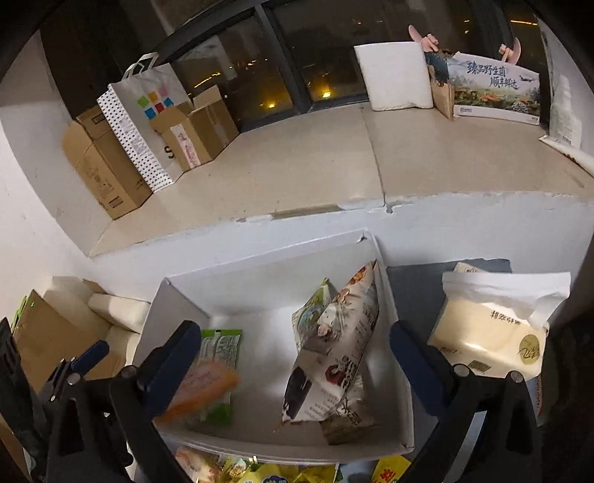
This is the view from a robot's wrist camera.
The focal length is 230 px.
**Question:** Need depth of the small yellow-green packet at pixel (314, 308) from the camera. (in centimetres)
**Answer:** approx. 25.4 centimetres

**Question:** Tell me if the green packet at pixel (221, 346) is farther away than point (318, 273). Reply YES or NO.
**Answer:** YES

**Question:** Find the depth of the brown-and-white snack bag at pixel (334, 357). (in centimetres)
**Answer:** approx. 16.7 centimetres

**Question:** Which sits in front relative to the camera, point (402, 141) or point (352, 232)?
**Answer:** point (352, 232)

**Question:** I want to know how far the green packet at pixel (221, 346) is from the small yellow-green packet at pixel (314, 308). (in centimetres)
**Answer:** approx. 16.4 centimetres

